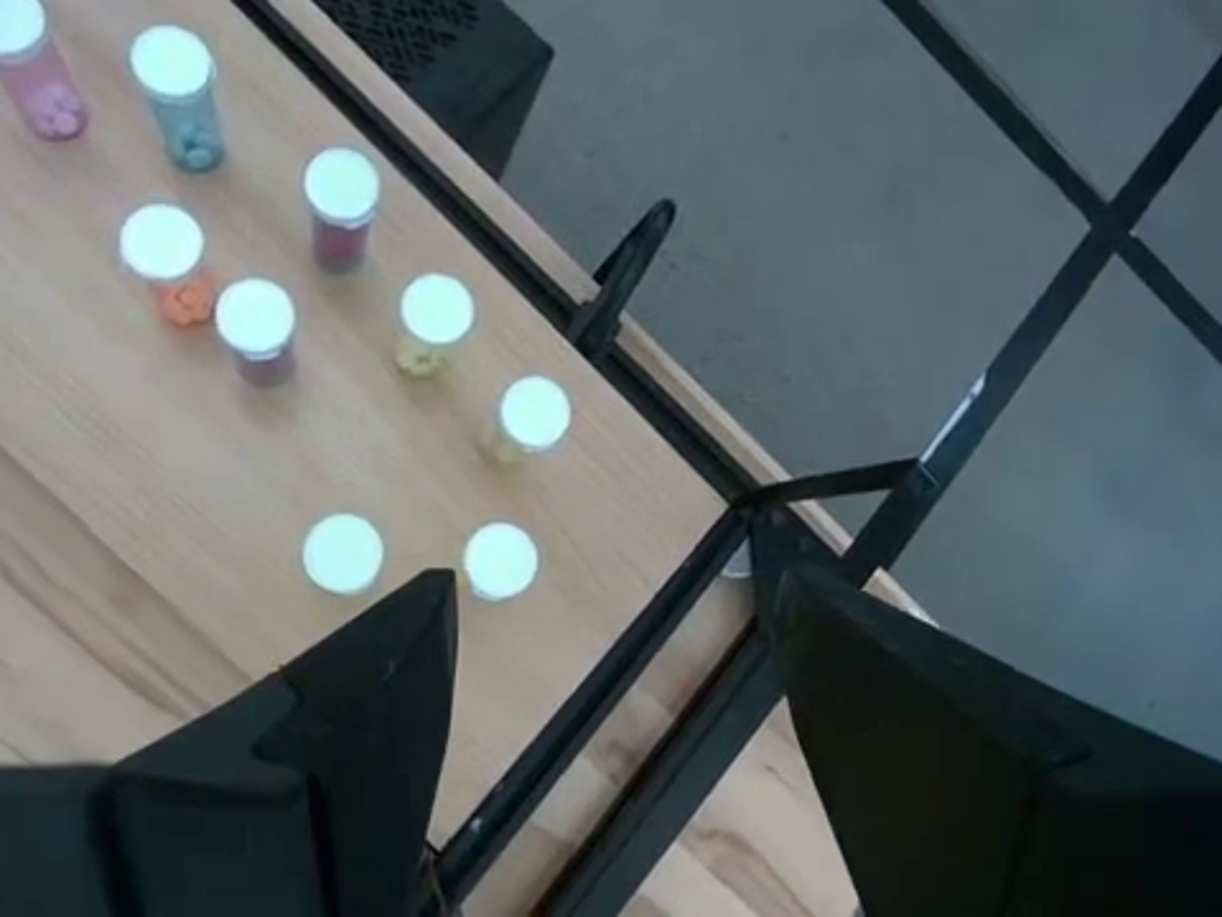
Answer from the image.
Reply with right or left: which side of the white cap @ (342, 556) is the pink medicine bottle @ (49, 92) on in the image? Left.
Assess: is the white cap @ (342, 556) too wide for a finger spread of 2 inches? No.
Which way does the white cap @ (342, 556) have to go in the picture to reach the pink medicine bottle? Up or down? Up.
